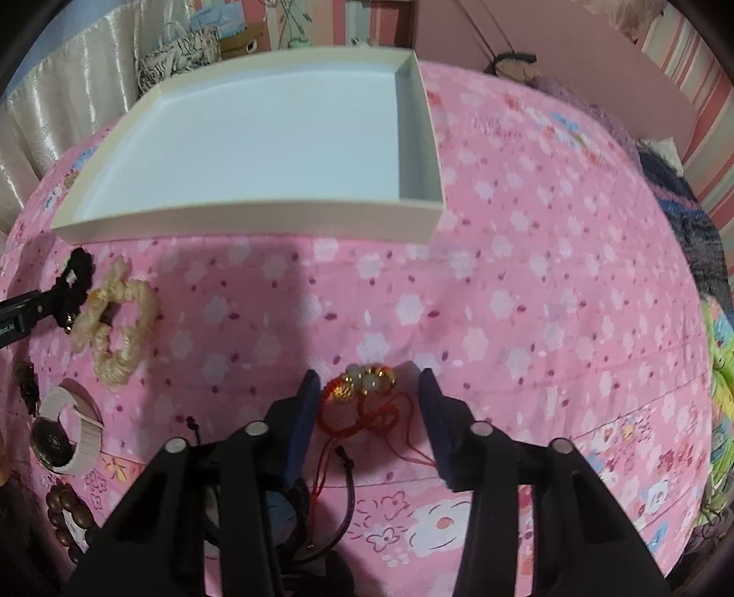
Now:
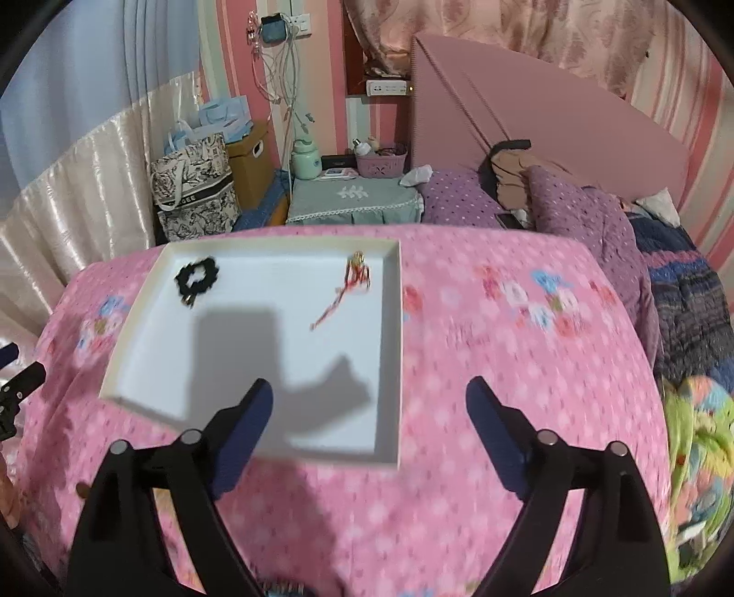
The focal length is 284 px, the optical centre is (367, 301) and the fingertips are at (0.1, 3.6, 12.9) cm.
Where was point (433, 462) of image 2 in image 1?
[482, 237]
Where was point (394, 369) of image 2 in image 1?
[423, 136]
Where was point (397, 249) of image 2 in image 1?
[412, 59]
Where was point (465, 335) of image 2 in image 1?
[493, 127]
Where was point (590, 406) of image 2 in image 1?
[636, 234]
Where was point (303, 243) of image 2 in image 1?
[307, 56]
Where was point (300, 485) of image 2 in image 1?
[286, 269]
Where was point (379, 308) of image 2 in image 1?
[393, 106]
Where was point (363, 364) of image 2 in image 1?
[378, 148]
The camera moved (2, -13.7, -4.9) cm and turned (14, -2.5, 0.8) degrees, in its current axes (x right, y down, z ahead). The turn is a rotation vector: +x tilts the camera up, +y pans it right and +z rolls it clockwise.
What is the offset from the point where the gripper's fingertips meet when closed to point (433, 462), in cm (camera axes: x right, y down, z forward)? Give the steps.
In image 1: (482, 237)
Lens distortion: too large to triangulate
Estimated depth ≈ 20.9 cm
Right of the camera ≈ 5.6 cm
Down from the camera ≈ 13.7 cm
Offset = (right, down, depth) - fingertips = (5.6, 13.7, 20.9) - (0.1, 3.6, 12.9) = (5.5, 10.1, 8.0) cm
Between the fingers? no
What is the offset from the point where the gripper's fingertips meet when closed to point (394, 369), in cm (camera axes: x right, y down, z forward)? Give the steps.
In image 1: (423, 136)
Lens distortion: too large to triangulate
Estimated depth ≈ 24.8 cm
Right of the camera ≈ 2.4 cm
Down from the camera ≈ 6.1 cm
Offset = (right, down, depth) - fingertips = (2.4, 6.1, 24.8) - (0.1, 3.6, 12.9) = (2.3, 2.5, 11.9) cm
Between the fingers? no
